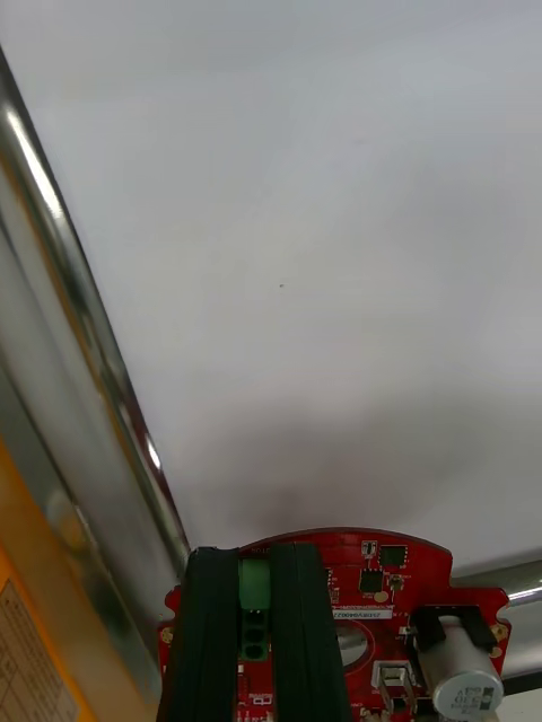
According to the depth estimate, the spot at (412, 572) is 11.4 centimeters from the camera.
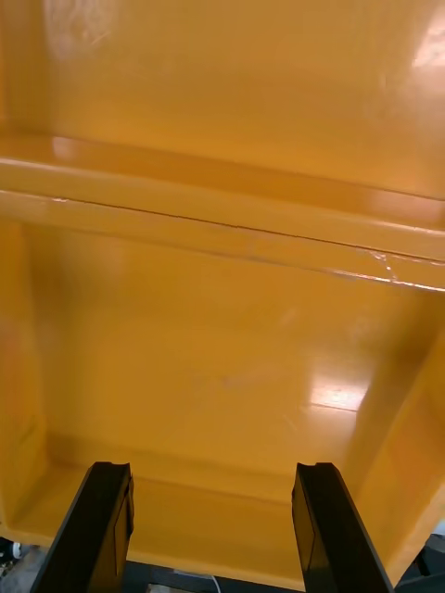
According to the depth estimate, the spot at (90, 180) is 16.8 centimeters from the camera.
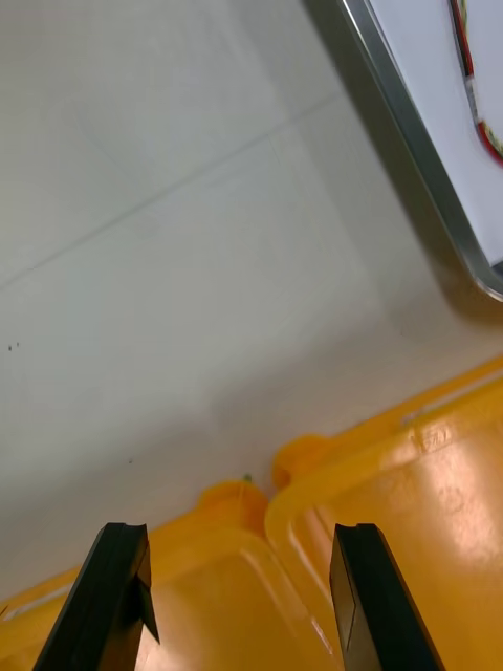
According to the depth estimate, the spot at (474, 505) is 28.2 centimeters from the camera.
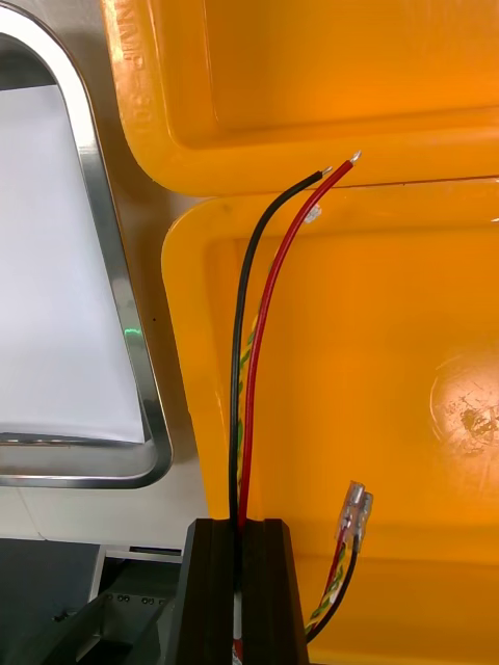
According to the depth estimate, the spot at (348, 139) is 13.0 centimeters from the camera.
